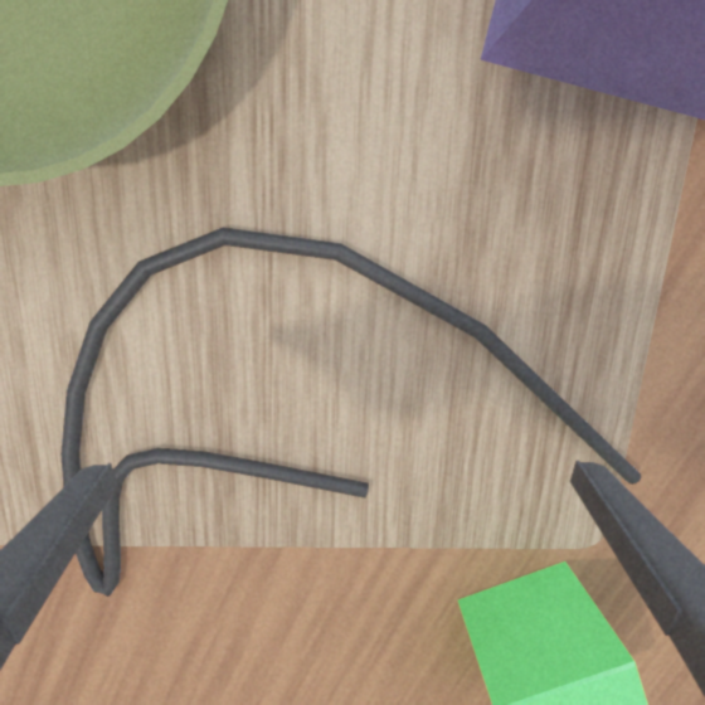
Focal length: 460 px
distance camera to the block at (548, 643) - 0.16 metres.
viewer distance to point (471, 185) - 0.15 metres.
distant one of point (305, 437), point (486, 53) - Point (305, 437).
